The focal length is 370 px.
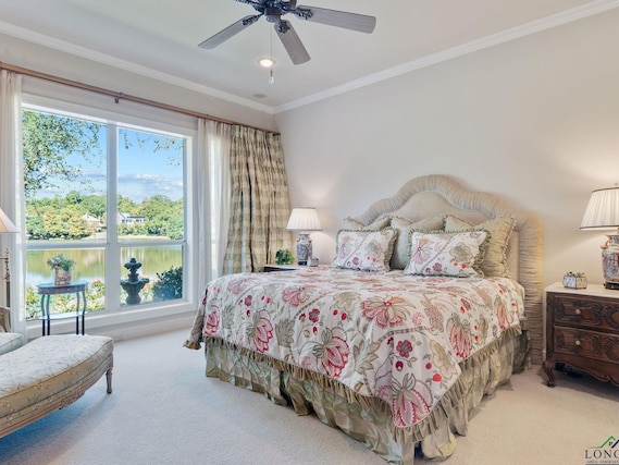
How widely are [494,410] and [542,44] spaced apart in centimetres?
299

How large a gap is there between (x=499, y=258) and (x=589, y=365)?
0.95m

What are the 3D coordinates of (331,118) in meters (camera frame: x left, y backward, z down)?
(-0.28, -4.82, -1.49)

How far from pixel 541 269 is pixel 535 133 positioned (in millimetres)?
1192

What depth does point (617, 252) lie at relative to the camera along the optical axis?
2.61m

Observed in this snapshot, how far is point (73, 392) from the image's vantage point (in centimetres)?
209

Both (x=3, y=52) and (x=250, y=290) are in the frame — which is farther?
(x=3, y=52)

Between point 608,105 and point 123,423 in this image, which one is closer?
point 123,423

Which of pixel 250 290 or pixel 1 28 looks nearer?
pixel 250 290

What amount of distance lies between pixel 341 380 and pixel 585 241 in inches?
96.9

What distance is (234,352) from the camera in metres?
2.74

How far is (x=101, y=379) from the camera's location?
9.38 ft

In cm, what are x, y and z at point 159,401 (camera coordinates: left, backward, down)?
(101, -250, 114)

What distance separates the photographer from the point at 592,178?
118 inches

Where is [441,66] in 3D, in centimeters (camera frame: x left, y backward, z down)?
(-136, -380, -170)

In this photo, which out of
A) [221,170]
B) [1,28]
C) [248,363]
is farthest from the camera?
[221,170]

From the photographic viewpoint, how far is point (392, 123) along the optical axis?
422cm

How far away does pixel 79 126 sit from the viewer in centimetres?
386

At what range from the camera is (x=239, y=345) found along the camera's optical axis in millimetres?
2598

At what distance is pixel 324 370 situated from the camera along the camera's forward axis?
6.68 feet

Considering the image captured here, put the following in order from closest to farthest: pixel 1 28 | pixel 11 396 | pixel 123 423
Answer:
1. pixel 11 396
2. pixel 123 423
3. pixel 1 28

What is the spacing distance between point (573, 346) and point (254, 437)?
2.27 metres

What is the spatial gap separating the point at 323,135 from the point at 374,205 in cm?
130
